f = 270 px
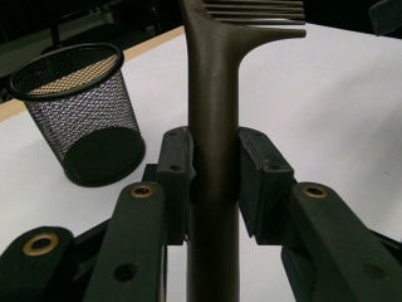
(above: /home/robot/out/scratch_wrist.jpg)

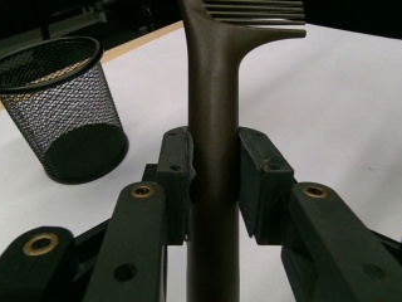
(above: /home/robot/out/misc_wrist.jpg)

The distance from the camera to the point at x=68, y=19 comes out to 141.9 cm.
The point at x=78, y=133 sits 21.1 cm from the camera.
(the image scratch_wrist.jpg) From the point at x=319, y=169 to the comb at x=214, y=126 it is 18.5 cm.
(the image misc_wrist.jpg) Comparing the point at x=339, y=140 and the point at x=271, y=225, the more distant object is the point at x=339, y=140.
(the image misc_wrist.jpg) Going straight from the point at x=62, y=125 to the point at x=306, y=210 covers 19.0 cm.
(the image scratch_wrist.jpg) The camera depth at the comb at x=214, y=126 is 8.7 cm.
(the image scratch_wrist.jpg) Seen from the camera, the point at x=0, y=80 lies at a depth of 150.0 cm.
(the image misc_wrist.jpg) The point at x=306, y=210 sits 6.2 cm from the camera.
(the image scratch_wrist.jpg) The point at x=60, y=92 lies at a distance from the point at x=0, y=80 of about 171.5 cm.
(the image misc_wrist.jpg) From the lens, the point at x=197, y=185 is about 9.2 cm away.
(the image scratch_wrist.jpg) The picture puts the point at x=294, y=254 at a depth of 6.7 cm.
